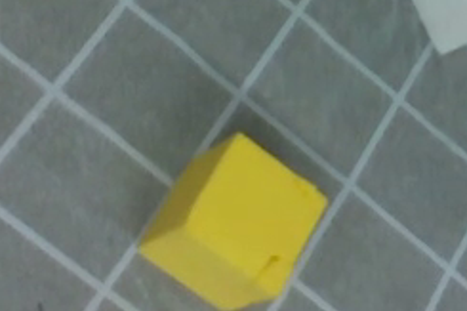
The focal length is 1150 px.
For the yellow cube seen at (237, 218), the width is 4.5 cm.
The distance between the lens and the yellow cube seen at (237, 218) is 32.8 cm.
